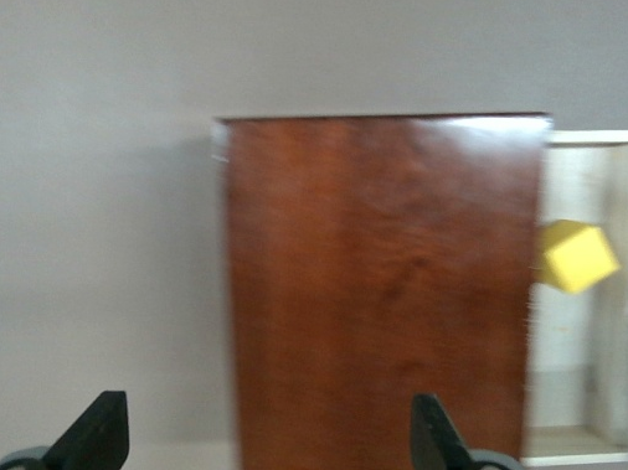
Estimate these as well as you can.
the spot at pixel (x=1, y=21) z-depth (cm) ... 53.6
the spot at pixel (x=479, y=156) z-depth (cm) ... 37.9
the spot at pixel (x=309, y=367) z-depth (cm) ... 40.0
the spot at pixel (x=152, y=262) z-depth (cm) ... 59.1
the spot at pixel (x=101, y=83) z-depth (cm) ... 55.3
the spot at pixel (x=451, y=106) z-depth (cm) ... 58.1
